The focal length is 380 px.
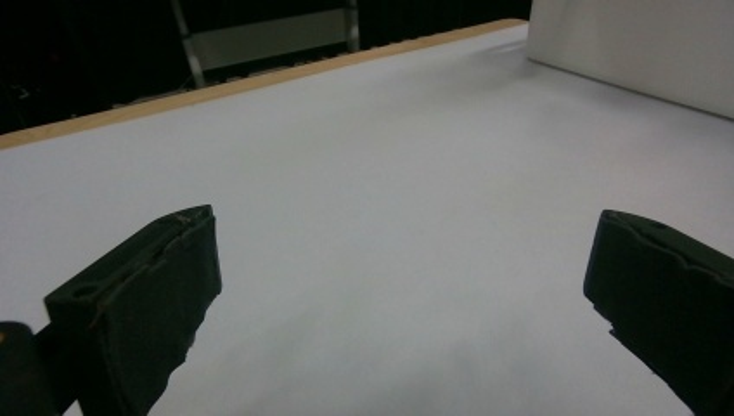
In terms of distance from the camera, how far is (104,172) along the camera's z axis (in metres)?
0.292

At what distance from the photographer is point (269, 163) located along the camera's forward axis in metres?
0.296

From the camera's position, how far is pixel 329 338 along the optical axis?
17.6 centimetres

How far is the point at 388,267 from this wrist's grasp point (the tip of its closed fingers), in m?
0.098

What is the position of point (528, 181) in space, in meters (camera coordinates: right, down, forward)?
(0.115, -0.020, 0.267)

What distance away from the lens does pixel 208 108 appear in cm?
38.4

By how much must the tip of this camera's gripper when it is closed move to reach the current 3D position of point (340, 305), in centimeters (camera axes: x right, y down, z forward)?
(-2.3, 4.1, 7.6)

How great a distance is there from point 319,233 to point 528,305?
0.123 m

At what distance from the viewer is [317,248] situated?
22.1 cm

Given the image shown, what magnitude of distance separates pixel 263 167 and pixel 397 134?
116 millimetres

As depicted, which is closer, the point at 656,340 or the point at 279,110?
the point at 656,340

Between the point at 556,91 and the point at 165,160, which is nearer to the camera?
the point at 165,160

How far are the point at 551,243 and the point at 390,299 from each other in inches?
4.04

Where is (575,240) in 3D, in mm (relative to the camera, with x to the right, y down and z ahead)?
(123, 18, 221)

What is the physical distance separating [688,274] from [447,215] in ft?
0.577

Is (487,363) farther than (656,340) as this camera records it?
Yes

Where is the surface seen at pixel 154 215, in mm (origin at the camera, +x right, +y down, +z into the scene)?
(-141, 5, 249)

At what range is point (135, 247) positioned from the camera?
6.8 cm

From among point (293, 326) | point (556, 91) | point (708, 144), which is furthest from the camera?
point (556, 91)

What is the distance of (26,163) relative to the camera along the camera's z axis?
12.05 inches

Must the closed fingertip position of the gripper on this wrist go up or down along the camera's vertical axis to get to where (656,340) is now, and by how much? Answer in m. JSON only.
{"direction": "down", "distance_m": 0.018}

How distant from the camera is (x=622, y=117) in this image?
13.31 inches

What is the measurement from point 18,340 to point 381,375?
0.135m

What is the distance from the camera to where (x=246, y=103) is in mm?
390

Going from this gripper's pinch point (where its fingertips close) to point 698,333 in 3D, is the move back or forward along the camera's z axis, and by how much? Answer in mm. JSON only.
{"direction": "back", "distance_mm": 50}

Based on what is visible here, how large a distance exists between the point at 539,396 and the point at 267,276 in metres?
0.141

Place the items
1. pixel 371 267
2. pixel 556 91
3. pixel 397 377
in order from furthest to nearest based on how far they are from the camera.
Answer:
pixel 556 91 → pixel 371 267 → pixel 397 377
